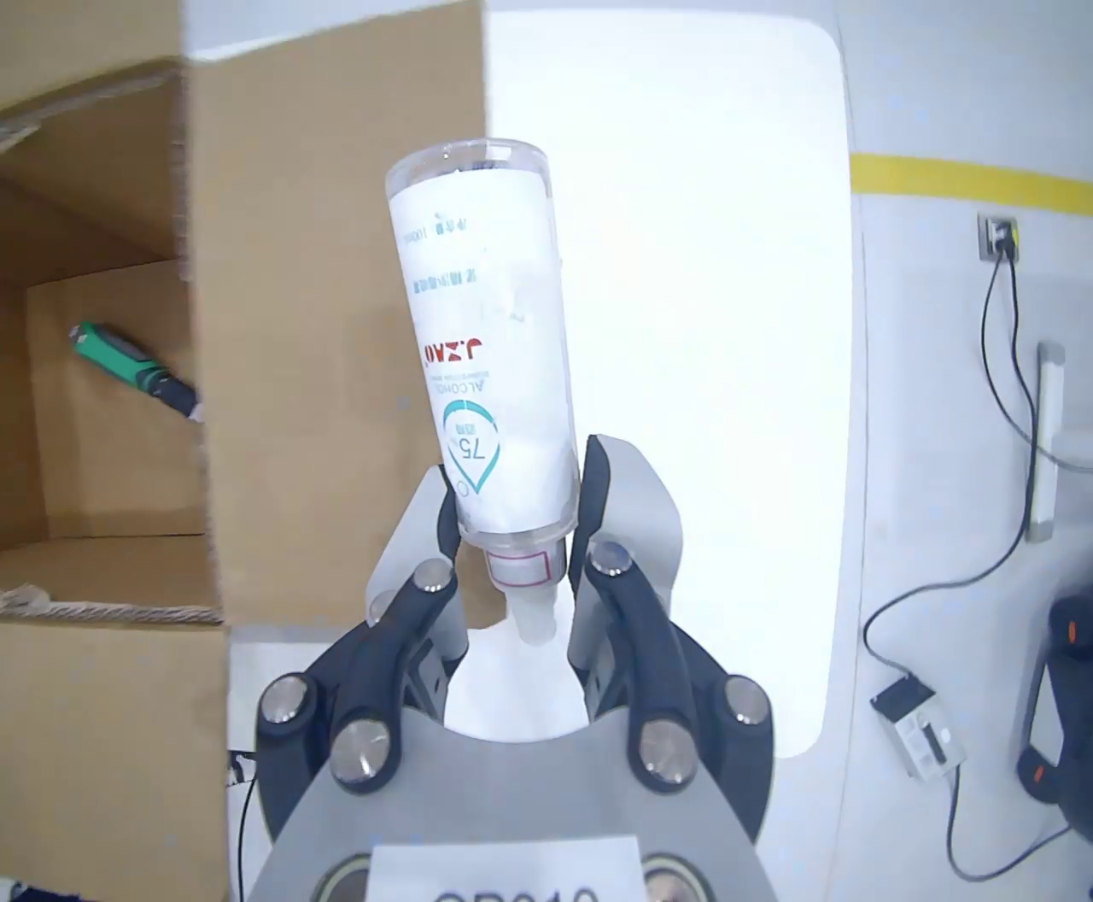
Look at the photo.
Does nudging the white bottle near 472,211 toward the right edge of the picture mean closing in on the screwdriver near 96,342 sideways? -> no
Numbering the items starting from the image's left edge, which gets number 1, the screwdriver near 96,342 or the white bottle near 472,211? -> the screwdriver
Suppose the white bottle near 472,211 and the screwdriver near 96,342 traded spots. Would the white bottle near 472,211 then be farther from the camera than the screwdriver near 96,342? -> yes
